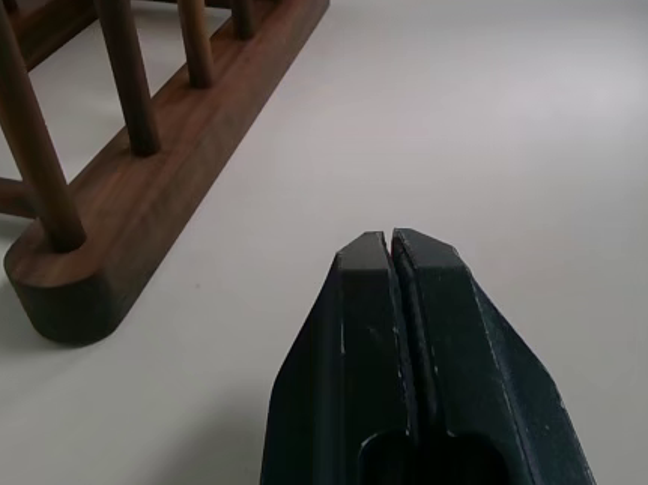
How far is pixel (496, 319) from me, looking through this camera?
0.074m

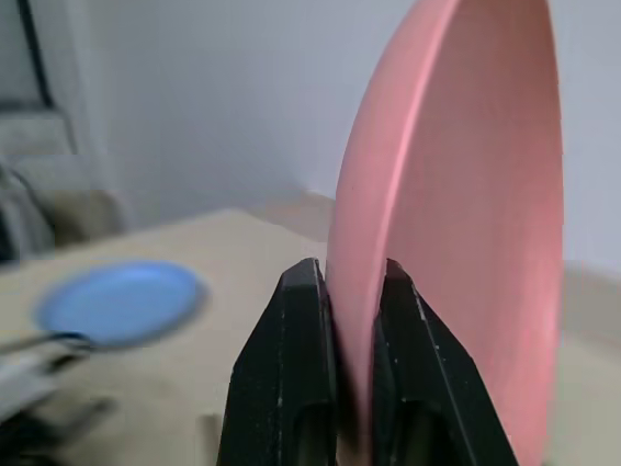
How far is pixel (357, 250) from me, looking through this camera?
0.069m

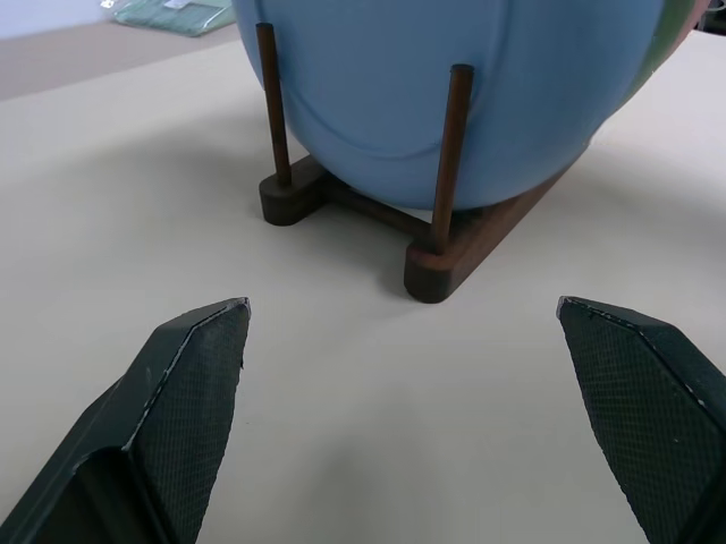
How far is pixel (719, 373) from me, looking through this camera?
0.065m

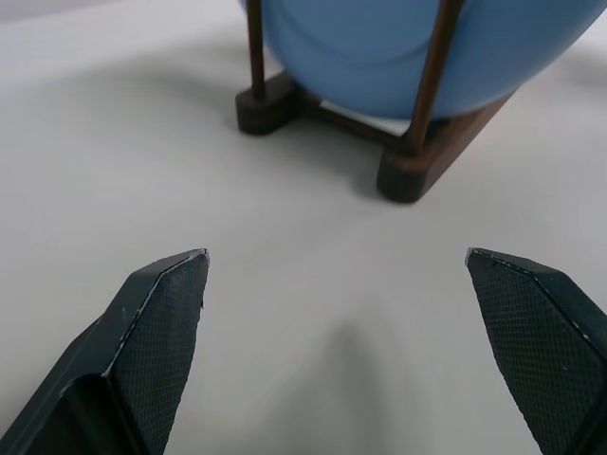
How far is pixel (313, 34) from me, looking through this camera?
0.170m

